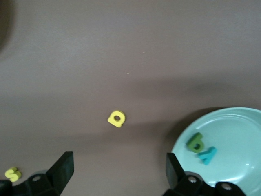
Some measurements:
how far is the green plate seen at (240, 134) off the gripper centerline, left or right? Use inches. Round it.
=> 8 inches to the right
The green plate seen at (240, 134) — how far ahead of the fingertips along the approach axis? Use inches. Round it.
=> Roughly 4 inches
